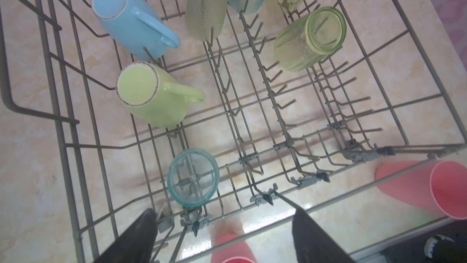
> The gripper needs to line up with the rack located at (338,146); what side-to-side move does that take?
Right: 23.9 cm
> How far left/right, up/down and in/out from the fingertips is the cup located at (126,17)?
Left: 13.2 cm, then up: 9.9 cm, then forward: 21.9 cm
> Quick check: fingertips to the rack located at (338,146), along the approach axis, how far?
22.7 cm
